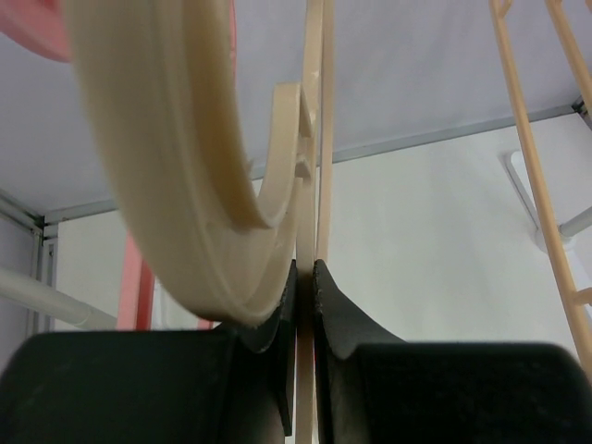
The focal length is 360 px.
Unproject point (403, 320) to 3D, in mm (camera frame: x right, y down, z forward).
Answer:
(171, 162, 596)

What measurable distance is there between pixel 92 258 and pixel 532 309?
77.1cm

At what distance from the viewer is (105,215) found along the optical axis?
68.6 centimetres

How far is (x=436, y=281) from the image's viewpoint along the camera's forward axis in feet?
2.050

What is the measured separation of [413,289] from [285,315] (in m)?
0.569

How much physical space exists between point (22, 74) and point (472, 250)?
724 millimetres

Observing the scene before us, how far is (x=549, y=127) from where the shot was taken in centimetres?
77.0

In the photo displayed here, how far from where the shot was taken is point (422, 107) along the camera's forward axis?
690mm

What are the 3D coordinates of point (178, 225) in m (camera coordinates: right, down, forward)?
(-0.018, 0.000, 0.052)

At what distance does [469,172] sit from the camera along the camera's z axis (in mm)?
721

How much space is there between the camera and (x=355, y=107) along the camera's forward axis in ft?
2.123

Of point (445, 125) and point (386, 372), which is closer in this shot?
point (386, 372)

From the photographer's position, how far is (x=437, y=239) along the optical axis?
65.9 cm

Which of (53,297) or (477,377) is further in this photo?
(53,297)

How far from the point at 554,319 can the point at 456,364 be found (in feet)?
2.333

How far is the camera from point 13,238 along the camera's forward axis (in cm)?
64.6

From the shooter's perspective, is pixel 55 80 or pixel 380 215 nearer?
pixel 55 80

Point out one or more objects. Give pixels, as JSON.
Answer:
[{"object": "beige hanger", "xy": [305, 398]}]
